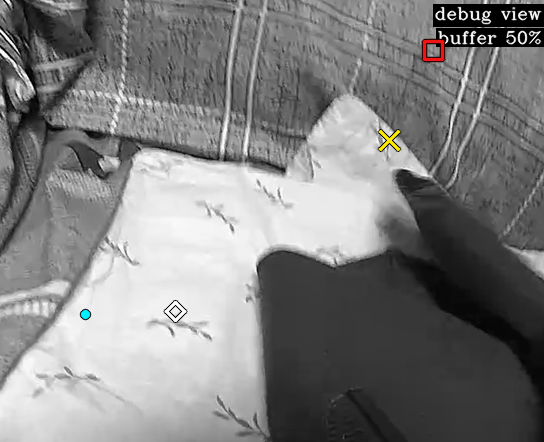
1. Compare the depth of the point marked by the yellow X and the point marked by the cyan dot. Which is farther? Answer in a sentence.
It's the point marked by the yellow X.
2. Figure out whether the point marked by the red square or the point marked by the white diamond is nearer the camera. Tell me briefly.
Closer: the point marked by the white diamond
